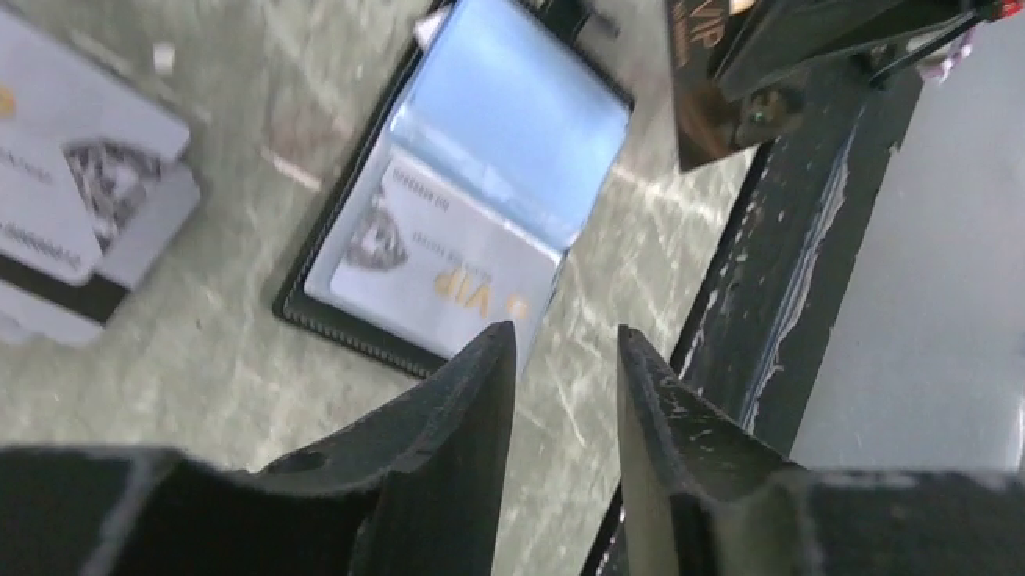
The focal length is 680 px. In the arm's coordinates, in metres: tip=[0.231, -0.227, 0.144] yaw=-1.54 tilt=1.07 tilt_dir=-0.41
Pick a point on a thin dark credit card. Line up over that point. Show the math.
Thin dark credit card: at (708, 7)
Where the gripper would land: (379, 314)
Offset right in the picture ≈ 0.067 m
Offset up in the picture ≈ 0.098 m
Picture right, in the arm's axes = (cos(yaw), sin(yaw)) = (cos(-1.54), sin(-1.54)) = (0.031, -1.000)
Picture up, in the arm's axes = (-sin(yaw), cos(yaw)) = (1.000, 0.031)
Move = offset right · picture right + offset up · picture up = 0.067 · (0.031, -1.000) + 0.098 · (1.000, 0.031) = (0.100, -0.064) m
New position = tip + move = (0.231, -0.227) + (0.100, -0.064) = (0.331, -0.291) m
Length of the move = √(0.100² + (-0.064)²) = 0.119 m
Lined up before moving (within 0.02 m)? 0.119 ≥ 0.02, so no
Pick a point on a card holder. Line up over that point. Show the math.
Card holder: at (564, 13)
Where the gripper would land: (379, 314)
Offset right in the picture ≈ 0.080 m
Offset up in the picture ≈ 0.129 m
Picture right, in the arm's axes = (cos(yaw), sin(yaw)) = (cos(-1.54), sin(-1.54)) = (0.031, -1.000)
Picture up, in the arm's axes = (-sin(yaw), cos(yaw)) = (1.000, 0.031)
Move = offset right · picture right + offset up · picture up = 0.080 · (0.031, -1.000) + 0.129 · (1.000, 0.031) = (0.131, -0.076) m
New position = tip + move = (0.231, -0.227) + (0.131, -0.076) = (0.362, -0.303) m
Length of the move = √(0.131² + (-0.076)²) = 0.151 m
Lined up before moving (within 0.02 m)? 0.151 ≥ 0.02, so no
